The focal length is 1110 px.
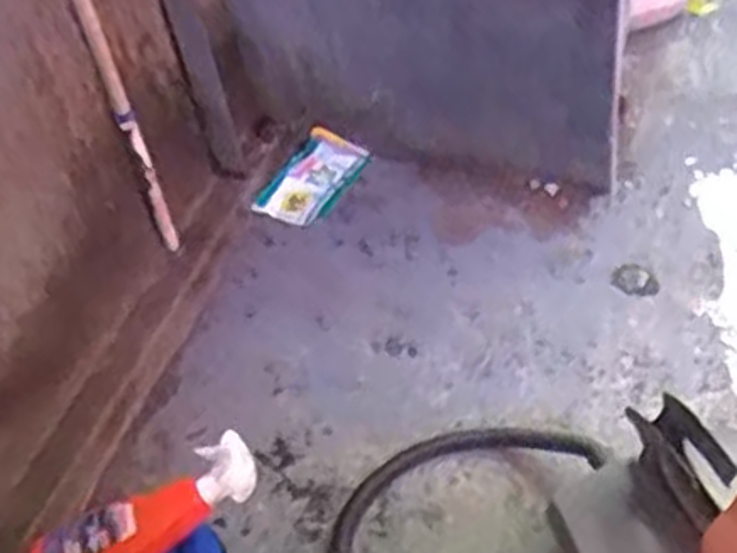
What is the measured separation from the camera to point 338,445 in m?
1.457

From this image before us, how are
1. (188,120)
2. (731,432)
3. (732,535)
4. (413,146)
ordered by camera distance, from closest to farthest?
(732,535) → (731,432) → (188,120) → (413,146)

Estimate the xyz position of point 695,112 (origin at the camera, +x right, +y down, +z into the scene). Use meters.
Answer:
(0.517, -0.259, 1.763)

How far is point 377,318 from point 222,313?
9.00 inches

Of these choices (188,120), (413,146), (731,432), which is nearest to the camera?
(731,432)

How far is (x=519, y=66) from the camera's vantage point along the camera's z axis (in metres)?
1.563

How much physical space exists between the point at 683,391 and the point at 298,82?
72.9 cm

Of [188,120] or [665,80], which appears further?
[665,80]

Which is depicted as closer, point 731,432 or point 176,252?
point 731,432

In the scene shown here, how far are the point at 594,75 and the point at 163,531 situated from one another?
831mm

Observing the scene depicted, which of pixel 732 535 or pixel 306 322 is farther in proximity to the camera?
pixel 306 322

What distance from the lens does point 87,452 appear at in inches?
58.42

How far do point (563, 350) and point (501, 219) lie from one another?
271 mm

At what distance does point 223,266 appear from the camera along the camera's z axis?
5.433ft

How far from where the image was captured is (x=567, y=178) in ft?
5.550

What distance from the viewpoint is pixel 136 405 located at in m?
1.555

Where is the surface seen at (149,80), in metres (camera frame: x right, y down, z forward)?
(-0.288, -0.258, 1.472)

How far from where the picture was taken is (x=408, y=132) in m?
1.767

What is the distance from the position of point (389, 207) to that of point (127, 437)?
0.527 metres

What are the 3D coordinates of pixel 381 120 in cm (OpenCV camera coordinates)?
(2.0, -24.4, 175.7)

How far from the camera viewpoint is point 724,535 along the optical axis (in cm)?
47.2

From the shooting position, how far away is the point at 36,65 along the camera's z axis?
1.253m

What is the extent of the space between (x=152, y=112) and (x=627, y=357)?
2.345ft
